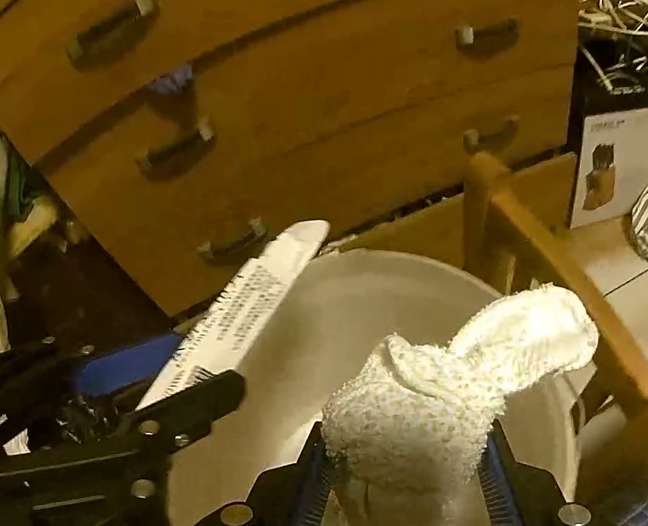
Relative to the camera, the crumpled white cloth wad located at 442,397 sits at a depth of 10 cm.
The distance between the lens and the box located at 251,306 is 18 cm.
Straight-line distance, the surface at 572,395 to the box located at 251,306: 15 cm.
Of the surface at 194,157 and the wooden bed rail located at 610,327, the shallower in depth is the wooden bed rail located at 610,327.
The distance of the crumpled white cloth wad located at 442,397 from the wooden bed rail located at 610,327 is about 16 cm.
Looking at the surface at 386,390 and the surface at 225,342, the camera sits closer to the surface at 386,390.
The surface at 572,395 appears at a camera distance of 17 cm.
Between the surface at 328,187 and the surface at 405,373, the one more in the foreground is the surface at 405,373.
